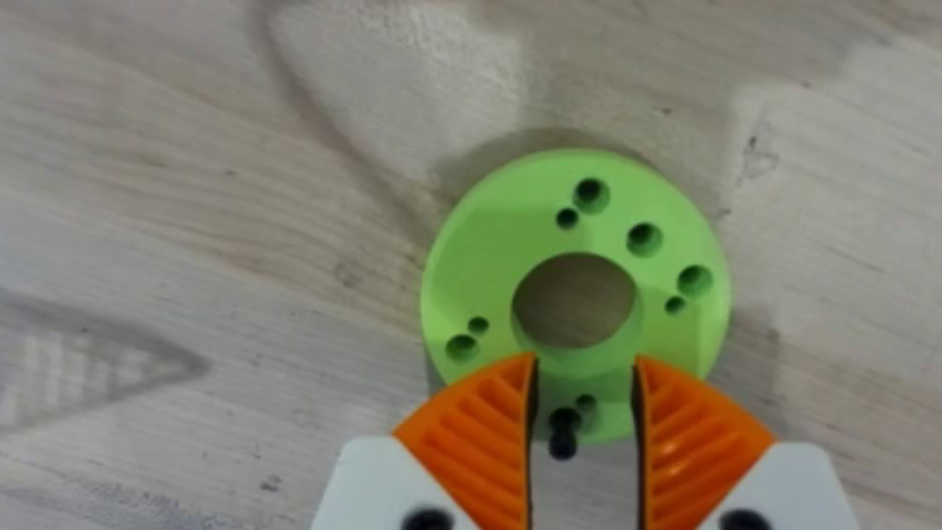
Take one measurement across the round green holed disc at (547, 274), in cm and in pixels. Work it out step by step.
Real size ≈ 9.1 cm
Edges: (449, 219), (709, 365)
Apparent size = √((709 − 449)² + (365 − 219)²) = 298 px
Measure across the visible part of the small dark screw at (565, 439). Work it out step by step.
Real size ≈ 1.6 cm
Edges: (565, 407), (565, 459)
Apparent size = 459 − 407 = 52 px
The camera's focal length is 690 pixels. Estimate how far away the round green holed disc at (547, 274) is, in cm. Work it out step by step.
Distance = focal length × real size ÷ apparent size = 690 × 9.1 ÷ 298 = 21.1 cm
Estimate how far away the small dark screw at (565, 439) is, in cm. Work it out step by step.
Distance = focal length × real size ÷ apparent size = 690 × 1.6 ÷ 52 = 21.2 cm
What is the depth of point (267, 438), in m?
0.230
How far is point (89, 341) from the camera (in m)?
0.215
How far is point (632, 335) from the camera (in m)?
0.216
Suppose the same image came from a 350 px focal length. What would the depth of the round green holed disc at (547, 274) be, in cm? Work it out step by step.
Distance = focal length × real size ÷ apparent size = 350 × 9.1 ÷ 298 = 10.7 cm
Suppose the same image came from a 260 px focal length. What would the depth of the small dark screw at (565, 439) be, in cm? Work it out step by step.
Distance = focal length × real size ÷ apparent size = 260 × 1.6 ÷ 52 = 8.0 cm
